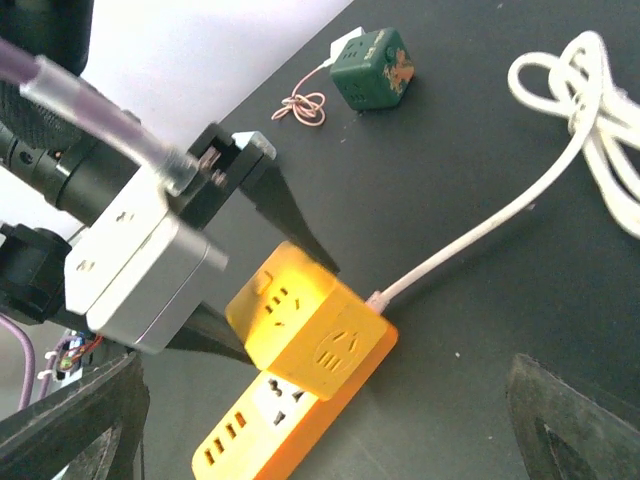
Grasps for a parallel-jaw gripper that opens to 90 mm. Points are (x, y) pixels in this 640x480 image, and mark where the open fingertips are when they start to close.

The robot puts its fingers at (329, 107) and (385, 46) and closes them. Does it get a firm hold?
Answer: Yes

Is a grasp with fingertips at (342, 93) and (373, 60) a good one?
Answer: No

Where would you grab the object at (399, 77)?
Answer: [[337, 96], [414, 51]]

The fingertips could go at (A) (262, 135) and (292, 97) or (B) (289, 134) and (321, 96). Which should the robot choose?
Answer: B

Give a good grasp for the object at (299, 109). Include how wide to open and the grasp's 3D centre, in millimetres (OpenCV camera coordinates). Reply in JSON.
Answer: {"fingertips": [[285, 127], [323, 95]], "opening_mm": 61, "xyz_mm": [-15, -159, 481]}

